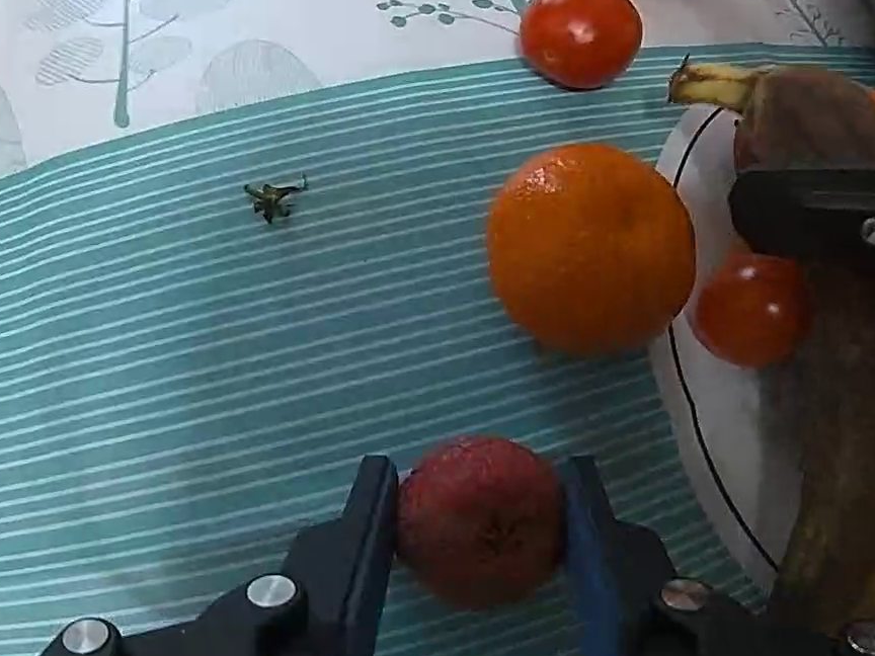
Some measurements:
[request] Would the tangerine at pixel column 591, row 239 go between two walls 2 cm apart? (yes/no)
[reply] no
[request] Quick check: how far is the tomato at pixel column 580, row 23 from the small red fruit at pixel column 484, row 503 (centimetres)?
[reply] ~12.4 cm
